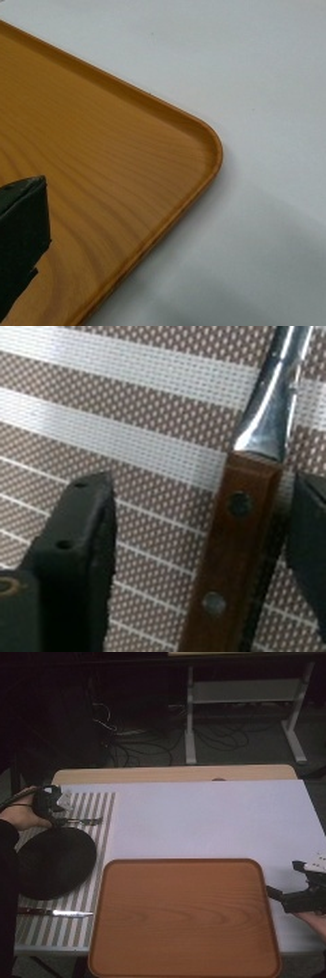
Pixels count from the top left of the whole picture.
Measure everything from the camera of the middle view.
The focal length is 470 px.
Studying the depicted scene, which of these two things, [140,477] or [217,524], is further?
[140,477]

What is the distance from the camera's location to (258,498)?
3.59 inches

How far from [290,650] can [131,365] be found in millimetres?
88

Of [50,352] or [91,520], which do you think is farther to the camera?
[50,352]

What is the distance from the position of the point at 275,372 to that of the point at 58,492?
0.080 meters

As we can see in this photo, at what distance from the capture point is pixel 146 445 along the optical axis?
13.2cm

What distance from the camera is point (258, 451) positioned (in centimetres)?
9.2

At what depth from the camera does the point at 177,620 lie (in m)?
0.137

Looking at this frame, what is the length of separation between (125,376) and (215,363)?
1.06 inches

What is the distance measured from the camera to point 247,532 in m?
0.093

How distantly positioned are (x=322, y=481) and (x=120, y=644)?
3.39 inches

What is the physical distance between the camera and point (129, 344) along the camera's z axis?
0.128 meters

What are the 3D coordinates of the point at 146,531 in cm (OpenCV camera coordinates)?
(-0.5, 1.2, 13.6)

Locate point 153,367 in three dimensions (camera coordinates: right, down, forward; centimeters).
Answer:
(-0.3, -3.3, 12.7)

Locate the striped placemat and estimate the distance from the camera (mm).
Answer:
(63,384), 141 mm

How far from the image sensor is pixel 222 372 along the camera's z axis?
0.119 metres

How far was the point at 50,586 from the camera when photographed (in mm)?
73

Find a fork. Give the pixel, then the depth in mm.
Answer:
[234,567], 99 mm

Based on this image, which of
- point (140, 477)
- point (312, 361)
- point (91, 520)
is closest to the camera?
point (91, 520)
